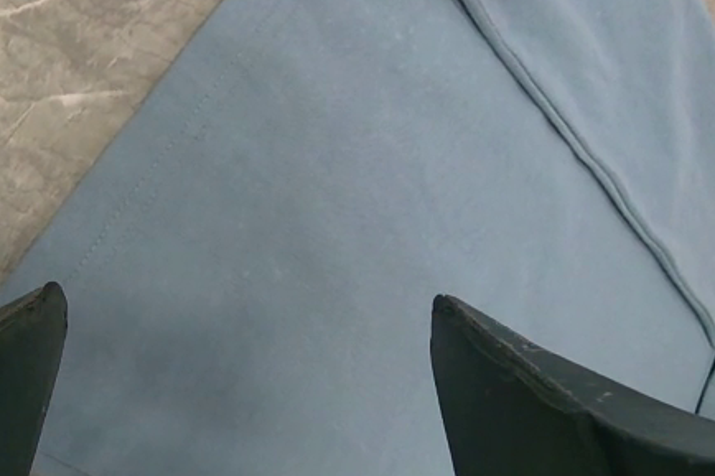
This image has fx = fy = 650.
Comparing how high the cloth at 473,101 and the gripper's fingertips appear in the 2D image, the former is higher.
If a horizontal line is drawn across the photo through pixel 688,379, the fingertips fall above it.
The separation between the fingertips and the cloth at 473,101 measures 0.193 m.
